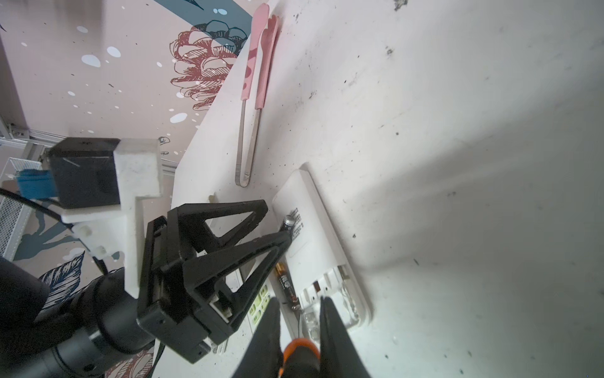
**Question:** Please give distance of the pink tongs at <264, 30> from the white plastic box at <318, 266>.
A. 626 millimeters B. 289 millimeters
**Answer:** B

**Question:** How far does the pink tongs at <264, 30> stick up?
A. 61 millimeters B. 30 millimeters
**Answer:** B

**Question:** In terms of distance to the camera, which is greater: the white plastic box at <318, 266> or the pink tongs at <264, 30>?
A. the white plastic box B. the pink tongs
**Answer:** B

